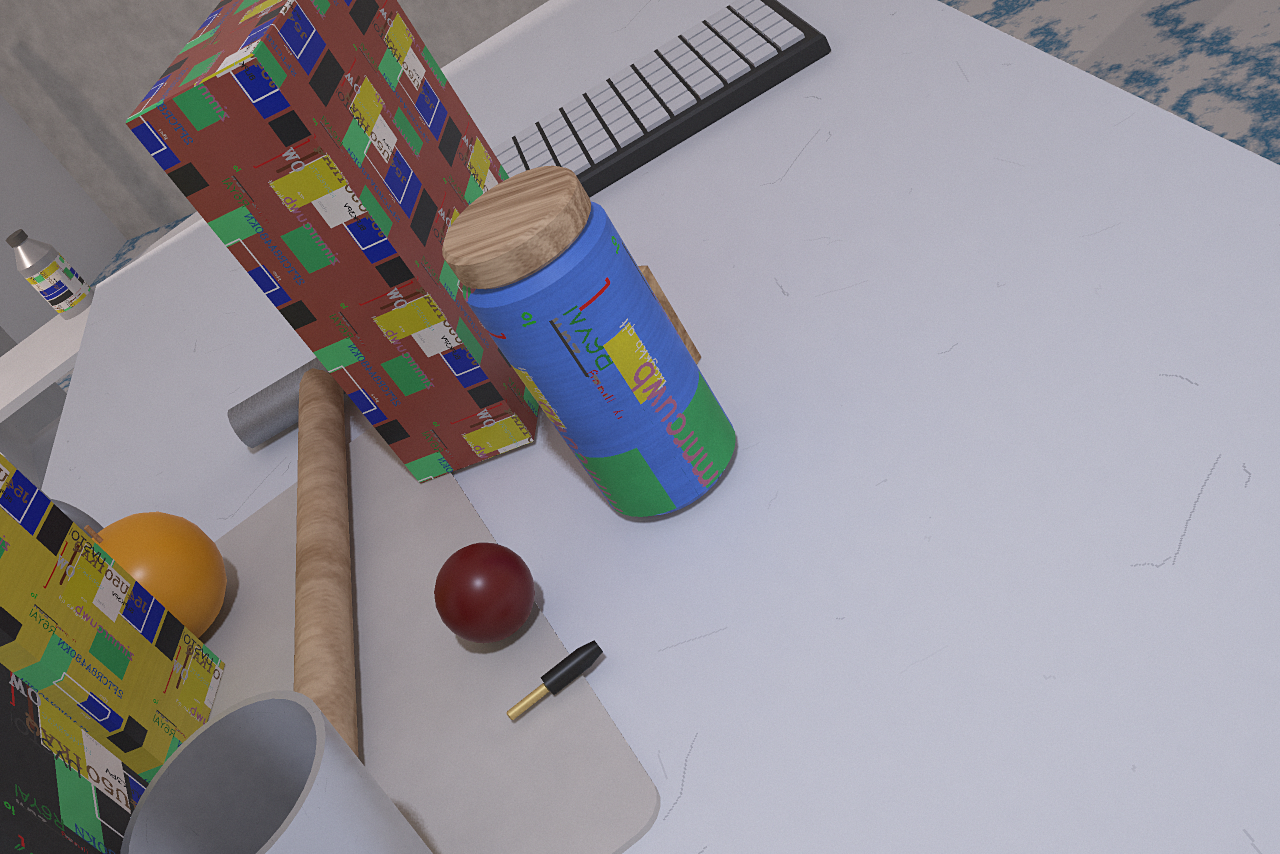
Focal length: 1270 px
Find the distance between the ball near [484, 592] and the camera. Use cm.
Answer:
~48.7 cm
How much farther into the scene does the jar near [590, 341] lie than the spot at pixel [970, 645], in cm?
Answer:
~6.2 cm
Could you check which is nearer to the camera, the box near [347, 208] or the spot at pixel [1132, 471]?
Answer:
The spot at pixel [1132, 471]
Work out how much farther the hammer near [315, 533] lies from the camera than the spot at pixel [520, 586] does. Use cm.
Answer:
~9.8 cm
